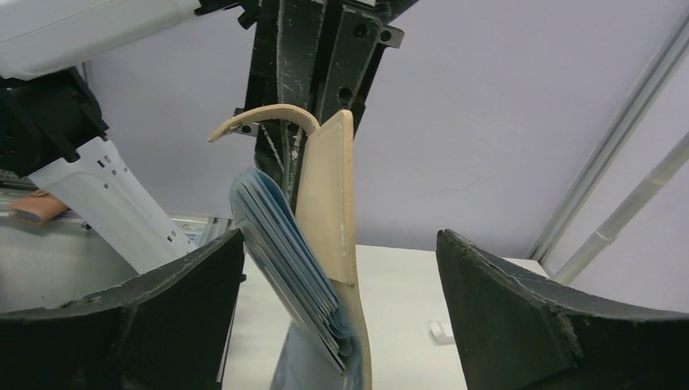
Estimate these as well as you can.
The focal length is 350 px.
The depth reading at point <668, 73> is 64.6 centimetres.
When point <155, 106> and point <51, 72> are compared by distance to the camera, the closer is point <51, 72>.
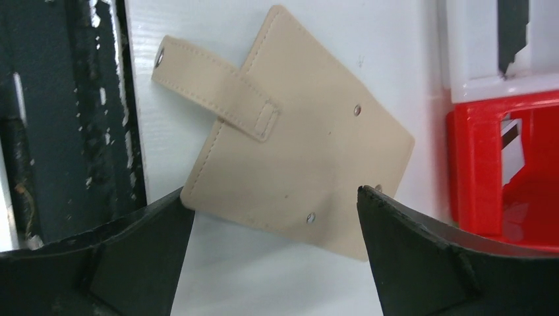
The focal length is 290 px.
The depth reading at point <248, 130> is 13.3 centimetres.
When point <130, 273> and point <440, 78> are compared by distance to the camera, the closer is point <130, 273>.
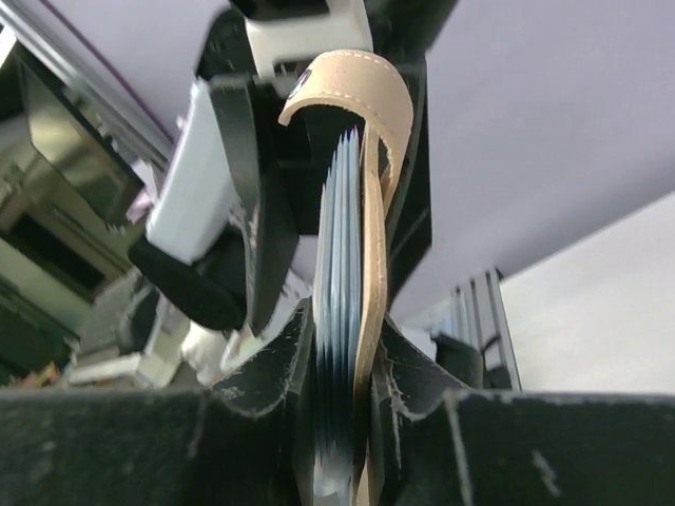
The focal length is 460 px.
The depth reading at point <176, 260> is 43.3 centimetres.
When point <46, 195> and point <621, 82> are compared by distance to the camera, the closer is point <621, 82>.
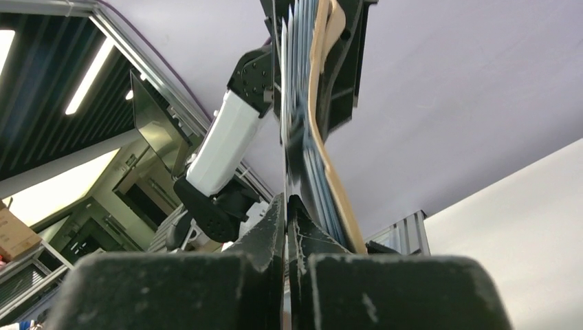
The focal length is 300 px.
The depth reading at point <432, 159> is 66.9 centimetres.
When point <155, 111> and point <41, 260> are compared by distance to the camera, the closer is point <155, 111>.
